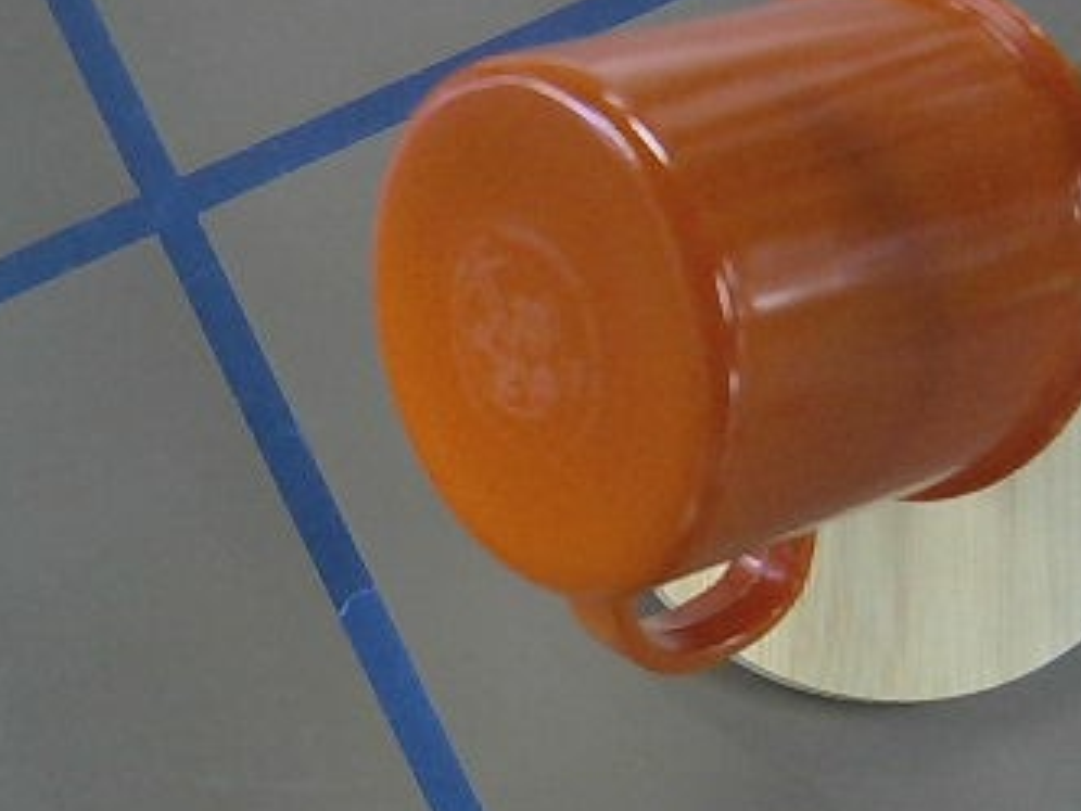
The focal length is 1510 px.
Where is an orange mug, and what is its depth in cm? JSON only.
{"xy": [740, 278], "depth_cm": 16.1}
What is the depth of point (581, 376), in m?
0.175
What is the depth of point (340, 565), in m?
0.331
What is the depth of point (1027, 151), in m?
0.181
